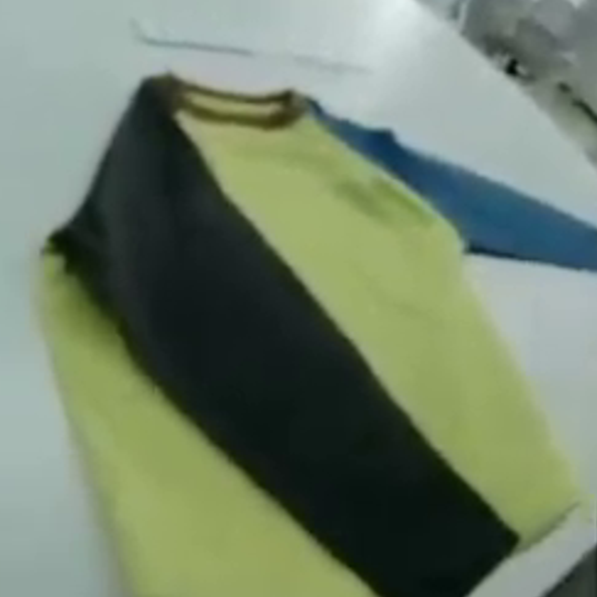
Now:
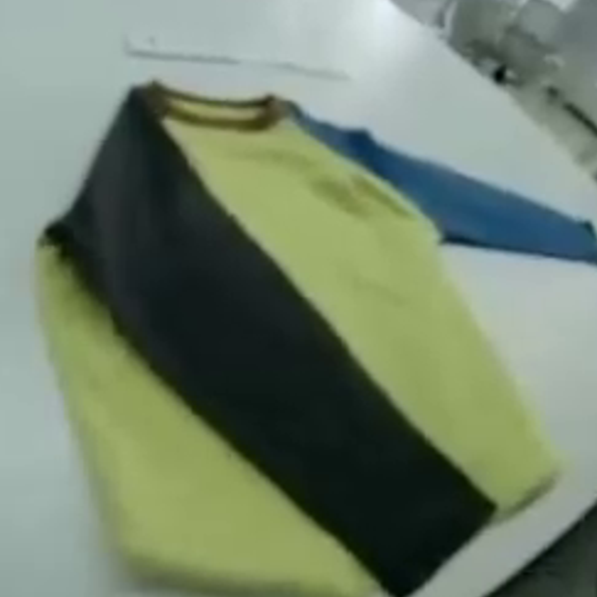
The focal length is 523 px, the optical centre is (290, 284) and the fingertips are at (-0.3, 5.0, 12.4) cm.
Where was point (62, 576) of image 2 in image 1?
out of view
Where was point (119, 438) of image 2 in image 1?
[128, 467]
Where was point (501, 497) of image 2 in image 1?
[523, 527]
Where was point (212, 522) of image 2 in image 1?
[226, 561]
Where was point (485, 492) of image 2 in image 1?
[506, 522]
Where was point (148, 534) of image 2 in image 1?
[161, 575]
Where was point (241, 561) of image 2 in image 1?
out of view
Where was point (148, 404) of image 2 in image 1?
[159, 430]
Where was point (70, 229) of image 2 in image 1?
[77, 235]
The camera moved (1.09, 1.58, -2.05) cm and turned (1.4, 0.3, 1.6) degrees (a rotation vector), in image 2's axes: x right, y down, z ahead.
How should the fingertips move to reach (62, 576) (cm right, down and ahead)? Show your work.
In image 1: out of view, so can't triangulate
Depth by eye ≈ 18.0 cm
Right of the camera ≈ -9.6 cm
Down from the camera ≈ 12.3 cm
Offset = (right, down, depth) - fingertips = (-9.6, 12.3, 18.0) - (-0.3, 5.0, 12.4) = (-9.3, 7.3, 5.6) cm
Would closing now pinch that exact spot? no
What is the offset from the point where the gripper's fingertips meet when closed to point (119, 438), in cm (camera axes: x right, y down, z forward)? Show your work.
In image 1: (128, 467)
Lens distortion: too large to triangulate
Depth by eye ≈ 23.2 cm
Right of the camera ≈ -8.2 cm
Down from the camera ≈ 7.4 cm
Offset = (right, down, depth) - fingertips = (-8.2, 7.4, 23.2) - (-0.3, 5.0, 12.4) = (-7.9, 2.4, 10.8) cm
Would closing now pinch that exact spot? no
